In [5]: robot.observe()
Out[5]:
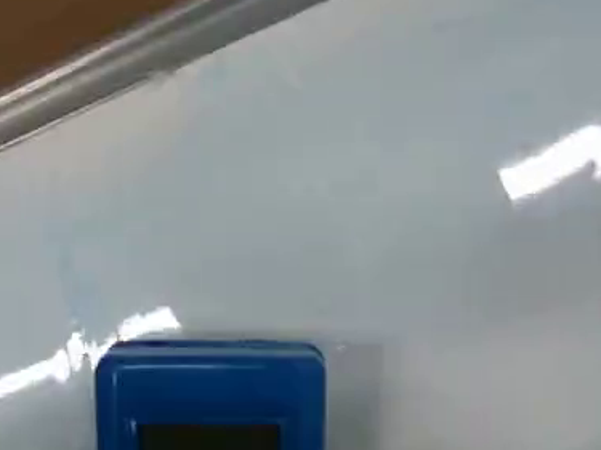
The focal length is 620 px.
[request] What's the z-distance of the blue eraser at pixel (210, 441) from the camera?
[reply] 127 mm.
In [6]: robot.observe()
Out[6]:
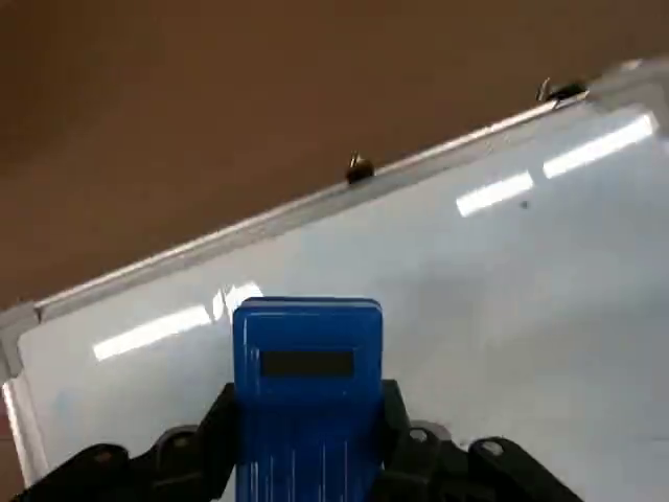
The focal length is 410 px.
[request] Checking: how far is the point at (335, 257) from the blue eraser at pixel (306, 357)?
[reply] 114 mm.
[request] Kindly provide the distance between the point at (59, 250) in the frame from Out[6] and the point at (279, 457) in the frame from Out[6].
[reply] 242 mm.
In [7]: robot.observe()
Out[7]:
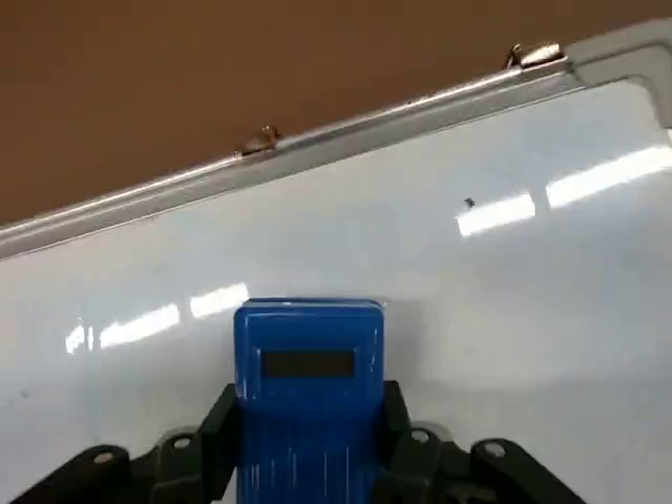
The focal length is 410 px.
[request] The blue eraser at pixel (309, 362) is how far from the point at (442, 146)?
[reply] 102 mm.
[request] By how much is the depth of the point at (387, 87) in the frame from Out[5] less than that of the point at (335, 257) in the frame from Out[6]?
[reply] 71 mm.
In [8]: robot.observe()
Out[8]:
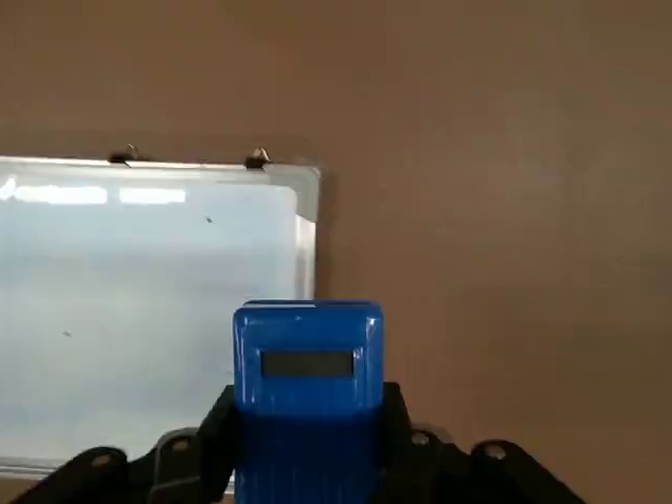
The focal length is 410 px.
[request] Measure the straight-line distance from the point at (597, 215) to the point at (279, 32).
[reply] 306 mm.
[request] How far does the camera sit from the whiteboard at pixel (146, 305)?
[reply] 362 mm.
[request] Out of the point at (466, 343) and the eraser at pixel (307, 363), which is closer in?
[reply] The eraser at pixel (307, 363).
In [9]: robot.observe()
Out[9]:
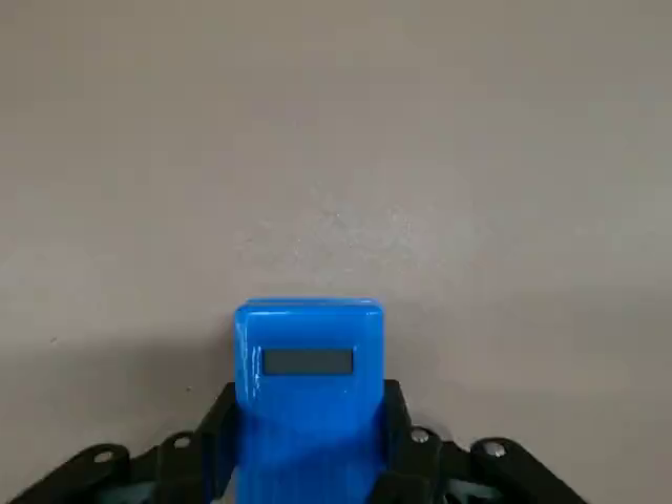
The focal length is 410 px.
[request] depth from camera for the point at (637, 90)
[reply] 199 mm.
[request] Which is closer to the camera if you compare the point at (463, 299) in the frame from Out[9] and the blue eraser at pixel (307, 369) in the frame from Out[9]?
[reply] The blue eraser at pixel (307, 369) in the frame from Out[9].
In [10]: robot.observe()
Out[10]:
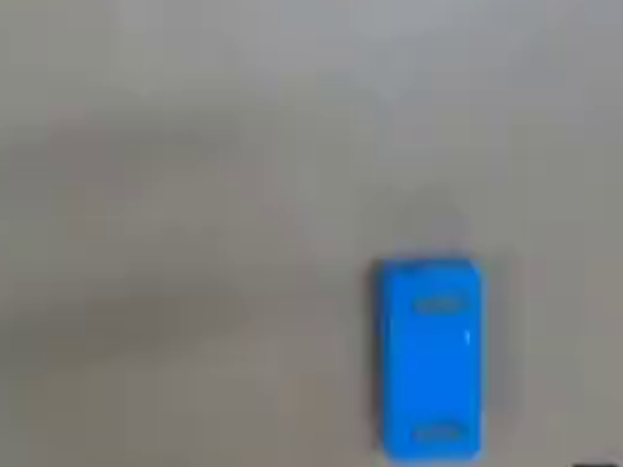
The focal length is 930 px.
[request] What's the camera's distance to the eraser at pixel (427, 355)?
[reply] 502 mm.
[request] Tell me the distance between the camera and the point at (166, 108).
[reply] 501 mm.
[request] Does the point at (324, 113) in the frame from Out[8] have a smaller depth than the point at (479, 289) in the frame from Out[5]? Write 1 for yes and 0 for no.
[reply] 0
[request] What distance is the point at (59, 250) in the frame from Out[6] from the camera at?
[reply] 283 mm.
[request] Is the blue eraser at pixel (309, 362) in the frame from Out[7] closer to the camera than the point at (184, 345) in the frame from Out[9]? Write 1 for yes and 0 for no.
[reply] 1
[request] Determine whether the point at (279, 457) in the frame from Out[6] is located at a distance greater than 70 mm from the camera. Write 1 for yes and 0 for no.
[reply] 1
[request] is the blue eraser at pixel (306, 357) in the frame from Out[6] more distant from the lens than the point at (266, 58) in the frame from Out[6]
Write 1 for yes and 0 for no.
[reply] 0
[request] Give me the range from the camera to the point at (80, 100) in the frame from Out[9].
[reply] 178 mm.
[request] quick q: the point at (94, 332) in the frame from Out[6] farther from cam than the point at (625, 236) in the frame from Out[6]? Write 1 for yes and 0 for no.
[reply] 1
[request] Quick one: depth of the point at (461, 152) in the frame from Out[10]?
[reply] 513 mm.
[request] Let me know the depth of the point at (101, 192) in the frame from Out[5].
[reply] 180 mm.
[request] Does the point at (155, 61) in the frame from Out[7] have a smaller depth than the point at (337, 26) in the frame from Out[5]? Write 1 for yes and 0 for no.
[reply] 0
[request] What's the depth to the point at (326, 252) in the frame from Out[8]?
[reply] 355 mm.
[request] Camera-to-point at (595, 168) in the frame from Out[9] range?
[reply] 192 mm.
